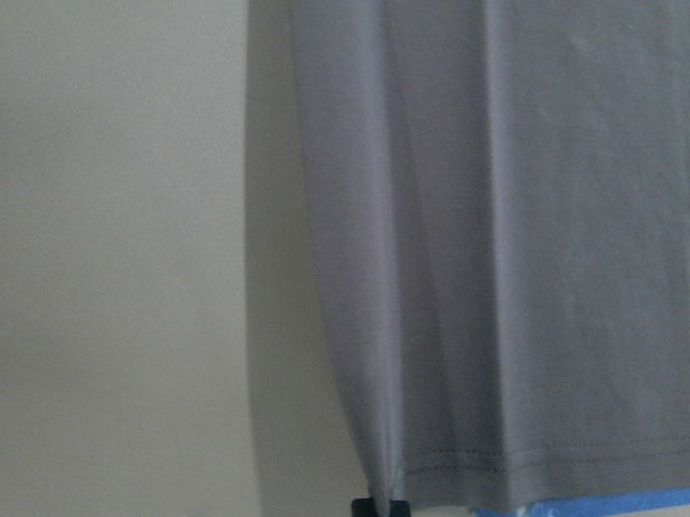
1. Work out which of pixel (542, 205) and pixel (73, 306) is closer to the camera.
pixel (73, 306)
2. In terms of depth, which comes first from the camera: pixel (226, 327) or pixel (635, 249)?
pixel (226, 327)
3. please estimate depth for pixel (607, 222)
In cm, please.
22.7 cm
4. If I'm looking through this camera, how far away is pixel (430, 208)? In cm, please.
20.9 cm
5. How much distance separates the camera from pixel (275, 221)? In cm, please.
19.8 cm
6. How far does pixel (226, 327) sit from pixel (607, 222)? In cm, please.
17.3 cm
